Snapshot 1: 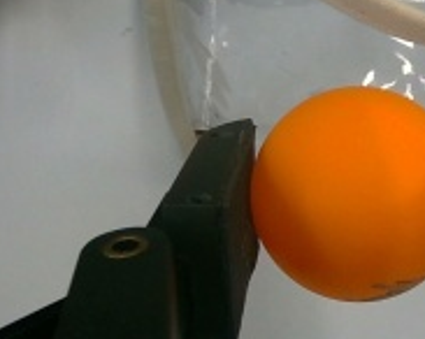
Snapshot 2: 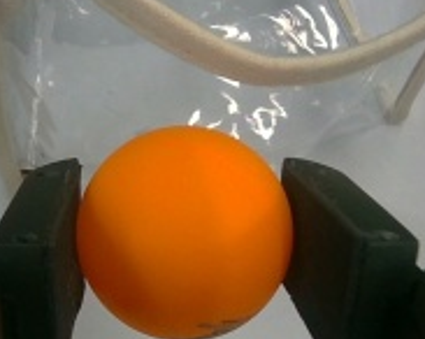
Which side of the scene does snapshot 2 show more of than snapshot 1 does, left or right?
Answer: Right.
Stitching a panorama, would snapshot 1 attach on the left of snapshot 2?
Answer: Yes.
